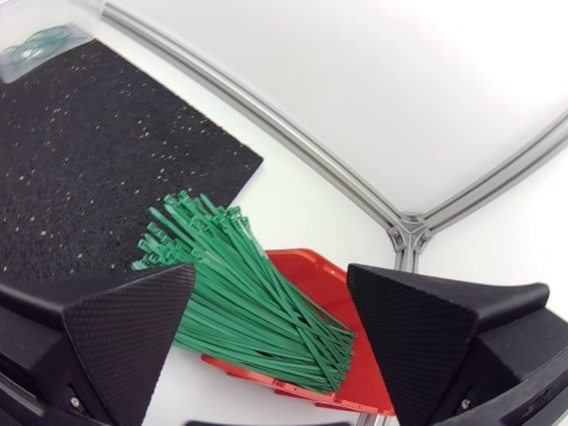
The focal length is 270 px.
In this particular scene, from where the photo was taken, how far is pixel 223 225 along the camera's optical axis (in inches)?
10.45

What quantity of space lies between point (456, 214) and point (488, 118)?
0.696 ft

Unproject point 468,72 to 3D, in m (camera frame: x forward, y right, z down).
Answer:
(0.330, 0.314, -0.230)

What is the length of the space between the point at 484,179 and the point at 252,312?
491 millimetres

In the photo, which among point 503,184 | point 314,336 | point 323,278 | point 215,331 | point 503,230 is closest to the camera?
point 215,331

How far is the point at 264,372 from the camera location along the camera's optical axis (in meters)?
0.259

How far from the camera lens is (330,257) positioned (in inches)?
18.03

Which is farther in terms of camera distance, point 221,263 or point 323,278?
point 323,278

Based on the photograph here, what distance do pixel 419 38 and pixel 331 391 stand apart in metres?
0.557

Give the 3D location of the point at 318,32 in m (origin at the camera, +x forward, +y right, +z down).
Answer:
(0.389, 0.064, -0.311)

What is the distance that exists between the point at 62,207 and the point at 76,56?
0.340m

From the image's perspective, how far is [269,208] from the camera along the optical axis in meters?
0.436

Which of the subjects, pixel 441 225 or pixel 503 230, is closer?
pixel 503 230

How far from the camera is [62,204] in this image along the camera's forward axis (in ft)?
0.825

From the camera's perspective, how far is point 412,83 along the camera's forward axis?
1.280ft

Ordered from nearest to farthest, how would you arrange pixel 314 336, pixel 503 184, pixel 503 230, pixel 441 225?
pixel 314 336 < pixel 503 230 < pixel 503 184 < pixel 441 225

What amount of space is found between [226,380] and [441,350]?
11.94 inches

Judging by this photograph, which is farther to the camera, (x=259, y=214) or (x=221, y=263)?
(x=259, y=214)

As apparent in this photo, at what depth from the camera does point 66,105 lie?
30.0cm

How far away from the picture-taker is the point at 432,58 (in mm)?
343

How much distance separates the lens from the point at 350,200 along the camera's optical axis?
56.2cm

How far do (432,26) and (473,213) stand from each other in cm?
36.6

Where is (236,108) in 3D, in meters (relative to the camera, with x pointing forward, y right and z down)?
(0.506, -0.096, -0.210)
